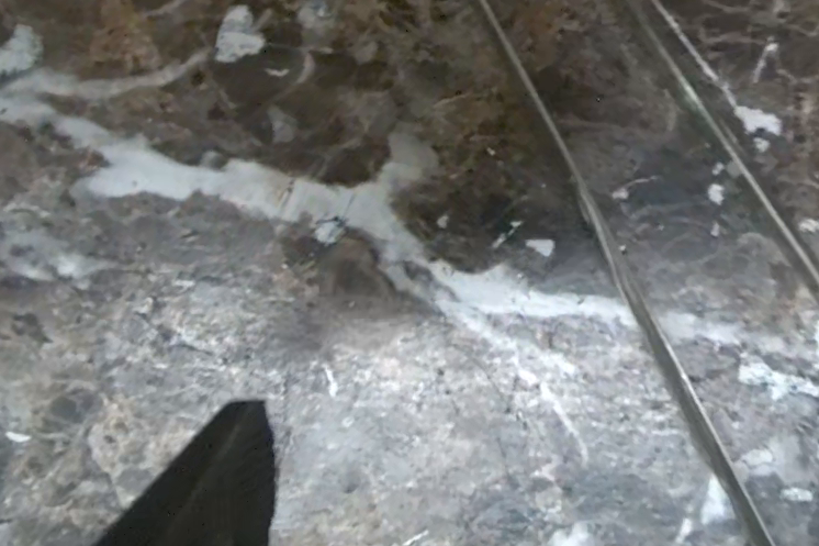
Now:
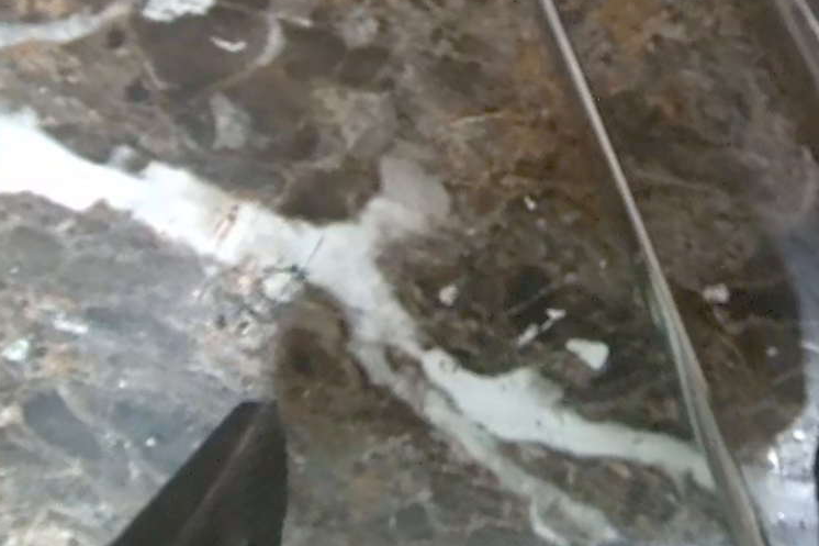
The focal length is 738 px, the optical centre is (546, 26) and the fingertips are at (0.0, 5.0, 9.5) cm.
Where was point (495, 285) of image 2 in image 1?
[474, 209]
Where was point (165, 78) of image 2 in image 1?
[235, 100]
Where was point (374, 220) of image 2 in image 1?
[387, 177]
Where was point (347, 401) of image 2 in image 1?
[382, 305]
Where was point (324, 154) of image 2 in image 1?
[349, 137]
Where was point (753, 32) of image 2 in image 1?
[623, 20]
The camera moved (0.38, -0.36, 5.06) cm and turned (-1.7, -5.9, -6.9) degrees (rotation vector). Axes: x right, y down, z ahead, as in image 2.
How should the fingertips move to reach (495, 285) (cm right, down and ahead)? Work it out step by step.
Same point in image 1: (474, 209)
Lens distortion: small
With the camera's turn undone = (474, 209) rotated by (1.7, 5.9, 6.9) degrees = (530, 180)
Shift in y = 180 - 285 = -105 px
Pixels from centre = 180 - 26 = 154 px
Depth = (focal length * move down - pixels from centre * move ahead) / shift = (738 * (-0.36) - 154 * 5.06) / (-105) = (-265.68 - 779.24) / (-105) = -1044.92 / (-105) = 10.0 cm
Right of the camera: about -0.7 cm
Down from the camera: about 3.3 cm
From the fingertips = (right, down, depth) - fingertips = (-0.7, 3.3, 10.0) - (0.0, 5.0, 9.5) = (-0.7, -1.7, 0.5) cm
Between the fingers? maybe
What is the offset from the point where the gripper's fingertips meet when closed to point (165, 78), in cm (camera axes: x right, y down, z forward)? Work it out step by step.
Same point in image 1: (235, 100)
Lens distortion: small
With the camera's turn undone = (235, 100) rotated by (1.7, 5.9, 6.9) degrees = (316, 44)
Shift in x = 316 - 165 = 151 px
Pixels from centre = 316 - 546 = -230 px
Depth = (focal length * move right - pixels from centre * move ahead) / shift = (738 * 0.38 - (-230) * 5.06) / 151 = (280.44 - (-1163.8)) / 151 = 1444.24 / 151 = 9.6 cm
Right of the camera = (x - centre x) * depth / focal length = (165 - 546) * 9.6 / 738 = -5.0 cm
Down from the camera = (y - centre y) * depth / focal length = (78 - 26) * 9.6 / 738 = 0.7 cm
From the fingertips = (right, down, depth) - fingertips = (-5.0, 0.7, 9.6) - (0.0, 5.0, 9.5) = (-5.0, -4.3, 0.1) cm
Between the fingers? no
